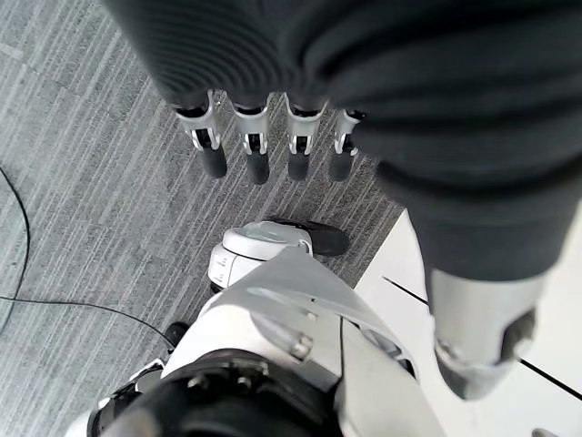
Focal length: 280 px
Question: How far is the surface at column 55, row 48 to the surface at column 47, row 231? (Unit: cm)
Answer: 41.6 cm

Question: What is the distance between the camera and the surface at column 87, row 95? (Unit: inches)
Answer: 25.2 in

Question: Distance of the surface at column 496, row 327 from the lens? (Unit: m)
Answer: 0.086 m

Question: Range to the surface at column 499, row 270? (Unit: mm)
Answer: 78 mm

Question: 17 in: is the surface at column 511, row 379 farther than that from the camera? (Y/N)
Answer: N

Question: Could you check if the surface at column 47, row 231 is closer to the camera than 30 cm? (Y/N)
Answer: N

